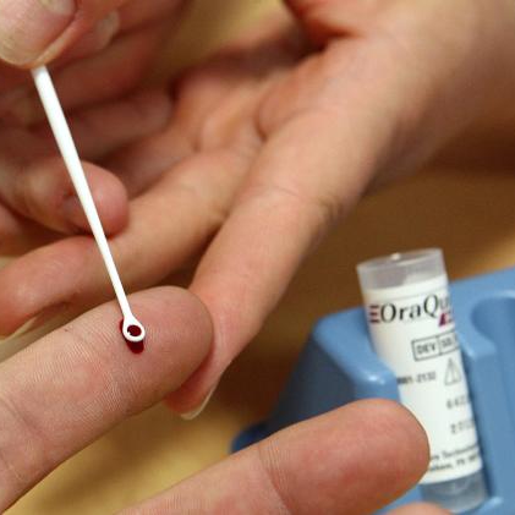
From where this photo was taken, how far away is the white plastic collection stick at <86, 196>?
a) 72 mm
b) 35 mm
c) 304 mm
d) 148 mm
c)
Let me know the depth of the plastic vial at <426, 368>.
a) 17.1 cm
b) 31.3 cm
b)
